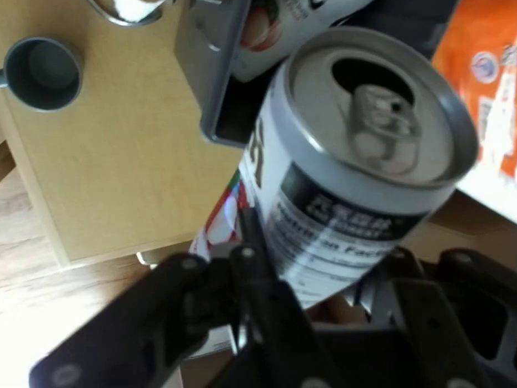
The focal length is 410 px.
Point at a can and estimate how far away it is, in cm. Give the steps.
Location: (325, 232)
Edges: (261, 223), (434, 70)
Size in the image = sqrt((434 - 261)**2 + (223 - 70)**2) = 231 px
Actual size ~ 6.7 cm
Depth = focal length * actual size / size in the image = 410 * 6.7 / 231 = 11.9 cm
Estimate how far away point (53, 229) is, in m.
0.683
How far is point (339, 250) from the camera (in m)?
0.114
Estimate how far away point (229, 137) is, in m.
0.286
